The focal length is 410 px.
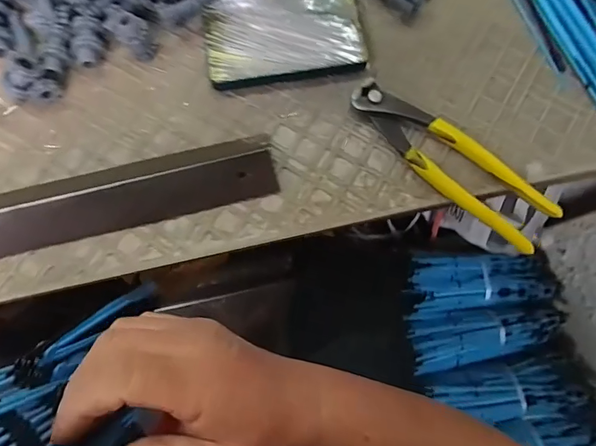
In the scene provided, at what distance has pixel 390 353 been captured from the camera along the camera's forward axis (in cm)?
87.0

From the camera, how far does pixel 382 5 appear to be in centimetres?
33.5

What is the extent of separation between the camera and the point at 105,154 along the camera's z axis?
30.5 cm

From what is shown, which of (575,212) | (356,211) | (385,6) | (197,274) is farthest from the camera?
(197,274)

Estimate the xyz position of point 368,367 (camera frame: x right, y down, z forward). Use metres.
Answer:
(0.151, 0.311, 0.907)

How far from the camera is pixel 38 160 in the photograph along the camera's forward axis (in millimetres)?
302

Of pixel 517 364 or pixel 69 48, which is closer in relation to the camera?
pixel 69 48

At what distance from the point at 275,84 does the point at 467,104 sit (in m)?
0.151

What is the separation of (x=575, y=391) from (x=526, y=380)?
0.128 m

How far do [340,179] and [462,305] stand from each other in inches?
26.90

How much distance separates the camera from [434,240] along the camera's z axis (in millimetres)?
936

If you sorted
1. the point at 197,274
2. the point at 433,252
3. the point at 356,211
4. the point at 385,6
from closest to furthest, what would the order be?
the point at 356,211
the point at 385,6
the point at 433,252
the point at 197,274

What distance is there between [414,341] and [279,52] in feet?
2.272

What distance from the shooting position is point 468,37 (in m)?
0.333

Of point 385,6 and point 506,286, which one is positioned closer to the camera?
point 385,6

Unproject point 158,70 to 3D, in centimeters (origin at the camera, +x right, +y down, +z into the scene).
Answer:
(-11.4, -12.5, 32.4)

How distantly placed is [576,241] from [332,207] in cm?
80.4

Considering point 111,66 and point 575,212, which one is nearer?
point 111,66

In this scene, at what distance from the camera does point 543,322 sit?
2.924 ft

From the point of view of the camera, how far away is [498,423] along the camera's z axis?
2.661 ft

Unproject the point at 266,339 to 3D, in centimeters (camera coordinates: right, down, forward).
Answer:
(-7.3, 26.3, 93.6)

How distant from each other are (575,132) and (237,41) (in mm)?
275

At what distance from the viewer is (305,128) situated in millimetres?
313
